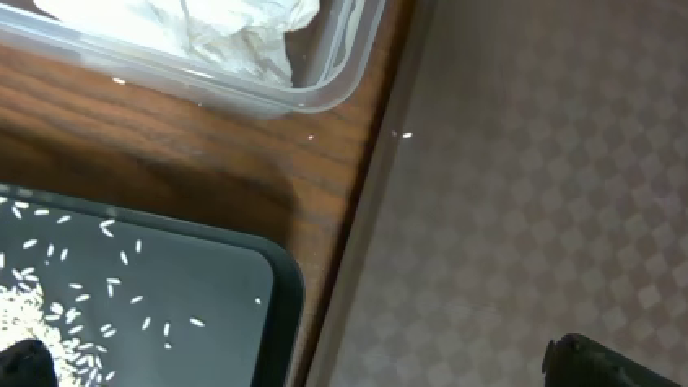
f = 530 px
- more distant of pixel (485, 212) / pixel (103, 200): pixel (485, 212)
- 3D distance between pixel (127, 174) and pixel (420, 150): 15.1cm
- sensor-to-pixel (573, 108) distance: 30.4cm
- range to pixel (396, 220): 28.0cm
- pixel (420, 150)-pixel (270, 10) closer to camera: pixel (270, 10)
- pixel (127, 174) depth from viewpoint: 25.4cm
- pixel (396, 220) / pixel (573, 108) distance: 12.0cm
